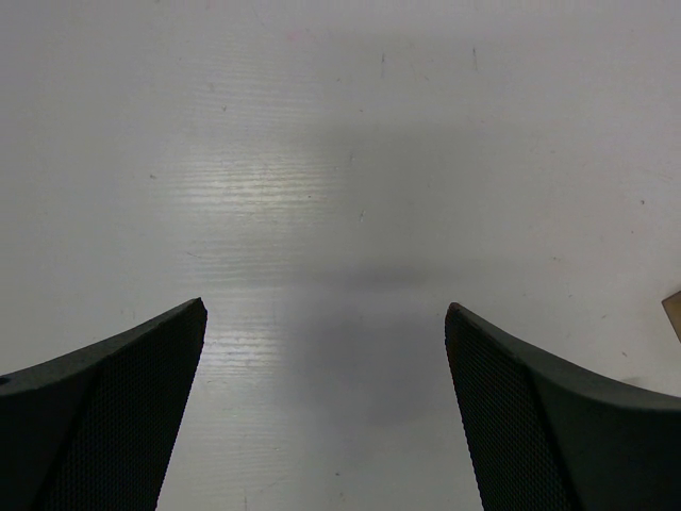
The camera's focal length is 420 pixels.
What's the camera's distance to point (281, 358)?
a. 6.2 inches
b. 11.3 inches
b
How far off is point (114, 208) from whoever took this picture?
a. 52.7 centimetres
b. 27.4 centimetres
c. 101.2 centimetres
b
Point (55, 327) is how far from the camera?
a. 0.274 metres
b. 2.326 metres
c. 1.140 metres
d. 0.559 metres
a
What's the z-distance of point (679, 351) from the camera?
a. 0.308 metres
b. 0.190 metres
a
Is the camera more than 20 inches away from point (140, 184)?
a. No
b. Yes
a
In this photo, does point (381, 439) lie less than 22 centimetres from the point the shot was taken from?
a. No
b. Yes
a
